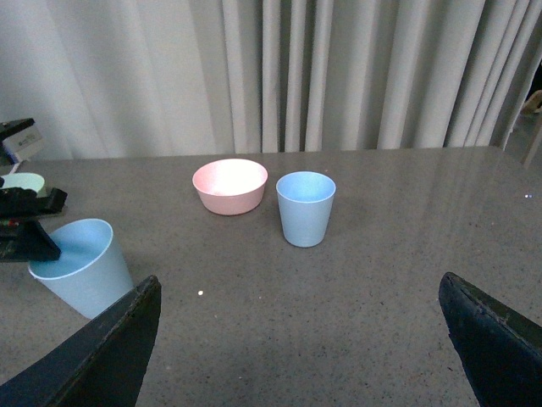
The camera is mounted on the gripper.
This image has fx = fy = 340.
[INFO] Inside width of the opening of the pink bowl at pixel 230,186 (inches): 4 inches
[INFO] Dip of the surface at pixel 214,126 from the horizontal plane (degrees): 85°
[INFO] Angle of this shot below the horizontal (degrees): 33°
